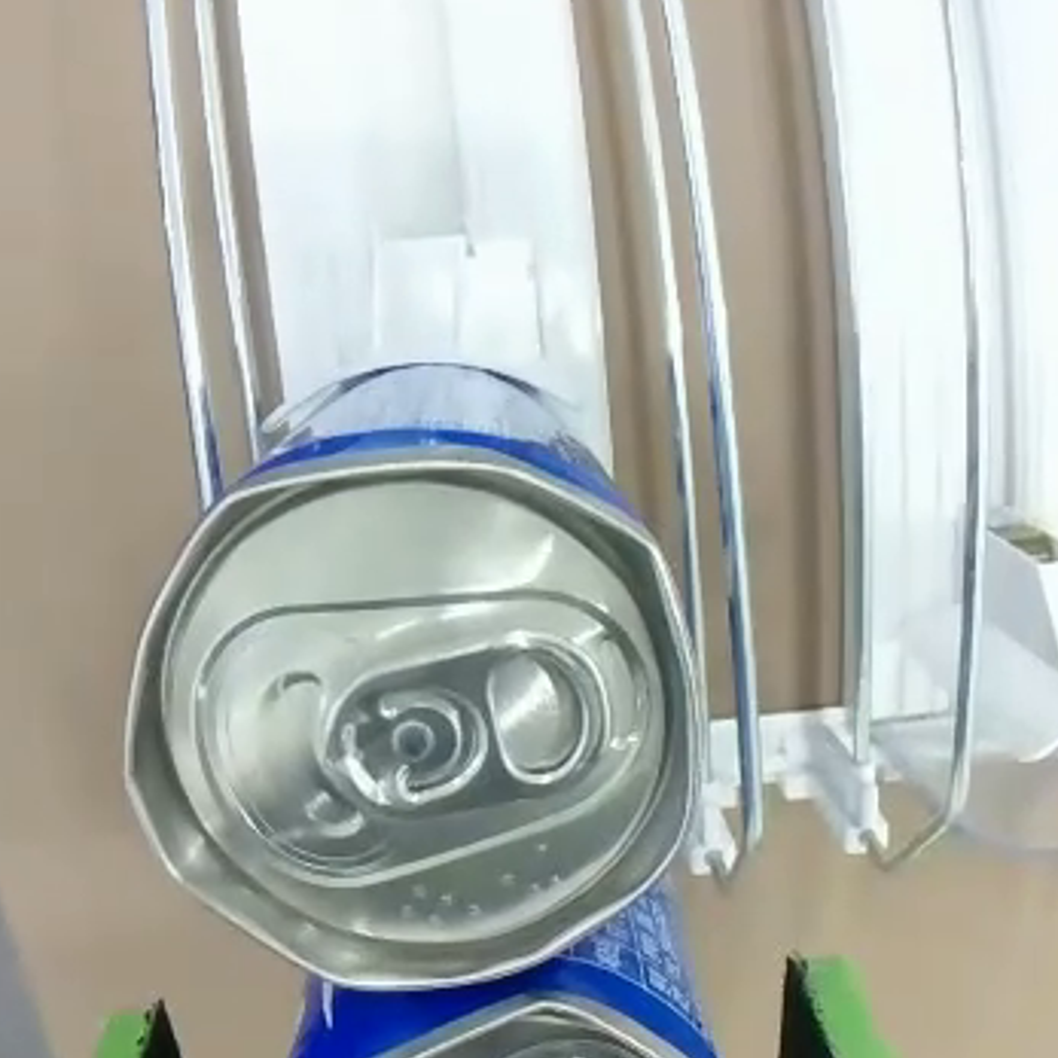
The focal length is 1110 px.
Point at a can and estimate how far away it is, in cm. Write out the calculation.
Pixel: (416, 708)
Endpoints: (163, 855), (642, 528)
Span in the image = sqrt((642 - 163)^2 + (855 - 528)^2) = 580 px
Real span ≈ 5.2 cm
Depth = focal length * real span / span in the image = 1110 * 5.2 / 580 = 10.0 cm
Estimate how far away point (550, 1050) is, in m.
0.109
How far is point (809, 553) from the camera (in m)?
0.230
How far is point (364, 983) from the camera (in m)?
0.103
